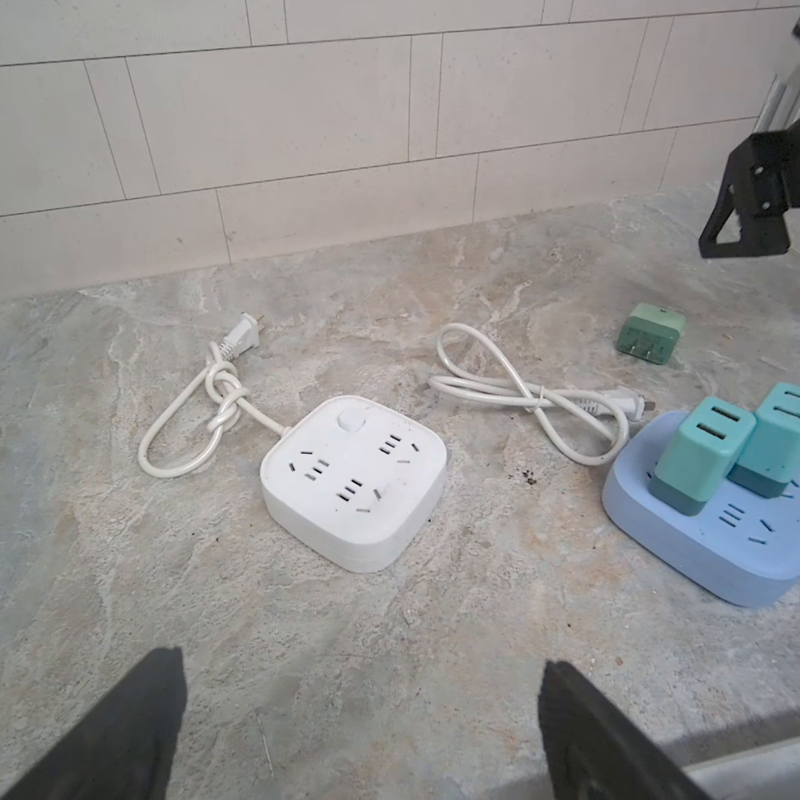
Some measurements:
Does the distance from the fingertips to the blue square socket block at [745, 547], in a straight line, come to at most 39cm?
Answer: yes
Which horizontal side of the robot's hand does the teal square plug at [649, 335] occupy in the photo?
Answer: right
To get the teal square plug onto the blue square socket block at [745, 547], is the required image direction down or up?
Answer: down
